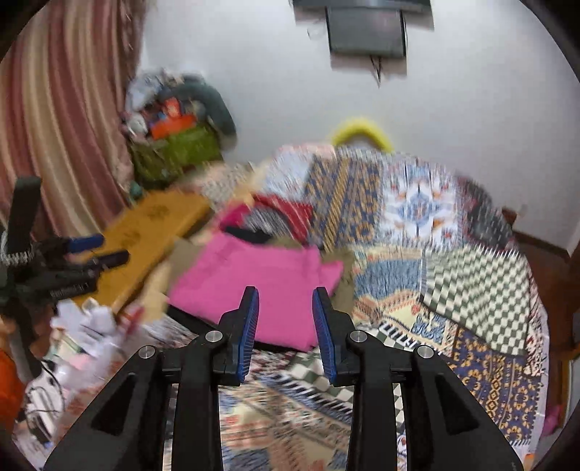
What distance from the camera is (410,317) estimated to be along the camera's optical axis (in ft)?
0.753

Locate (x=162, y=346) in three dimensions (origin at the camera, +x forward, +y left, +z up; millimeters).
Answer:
(296, 197, -173)

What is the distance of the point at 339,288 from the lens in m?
0.327

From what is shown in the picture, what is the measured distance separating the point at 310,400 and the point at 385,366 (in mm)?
190

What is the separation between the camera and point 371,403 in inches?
1.83

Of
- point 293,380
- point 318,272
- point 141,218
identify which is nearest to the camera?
point 293,380

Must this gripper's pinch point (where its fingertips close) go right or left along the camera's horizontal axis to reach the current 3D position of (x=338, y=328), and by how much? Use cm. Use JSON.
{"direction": "right", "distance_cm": 2.1}

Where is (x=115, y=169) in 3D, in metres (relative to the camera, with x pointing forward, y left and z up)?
(1.239, 1.230, 0.516)

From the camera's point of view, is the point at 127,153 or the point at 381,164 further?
the point at 127,153

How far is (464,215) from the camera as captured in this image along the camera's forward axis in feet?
1.222

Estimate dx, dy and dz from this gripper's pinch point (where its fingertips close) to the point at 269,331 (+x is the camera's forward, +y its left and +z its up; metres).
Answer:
(0.148, 0.020, -0.083)

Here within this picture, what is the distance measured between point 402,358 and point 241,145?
5.414 feet

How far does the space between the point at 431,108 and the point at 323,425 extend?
1.363 metres

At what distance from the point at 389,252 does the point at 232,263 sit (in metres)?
0.291

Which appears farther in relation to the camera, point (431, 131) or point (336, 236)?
point (431, 131)

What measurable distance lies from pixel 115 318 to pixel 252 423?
1.323ft

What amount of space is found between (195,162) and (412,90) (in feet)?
4.521

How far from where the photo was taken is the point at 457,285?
0.858ft

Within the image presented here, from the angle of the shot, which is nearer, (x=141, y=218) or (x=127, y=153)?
(x=141, y=218)

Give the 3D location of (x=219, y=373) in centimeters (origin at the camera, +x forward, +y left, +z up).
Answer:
(6.3, 2.1, -4.5)

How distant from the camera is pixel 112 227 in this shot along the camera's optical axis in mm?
632

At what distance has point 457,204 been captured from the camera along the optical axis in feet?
1.280

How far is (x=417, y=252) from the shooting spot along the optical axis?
381mm

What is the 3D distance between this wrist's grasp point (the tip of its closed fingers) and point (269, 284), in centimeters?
20.7

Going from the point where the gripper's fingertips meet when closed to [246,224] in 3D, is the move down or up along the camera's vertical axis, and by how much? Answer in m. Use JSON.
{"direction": "up", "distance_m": 0.072}

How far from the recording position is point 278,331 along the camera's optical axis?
0.274 meters

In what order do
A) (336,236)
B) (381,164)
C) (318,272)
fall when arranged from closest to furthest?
(318,272)
(336,236)
(381,164)
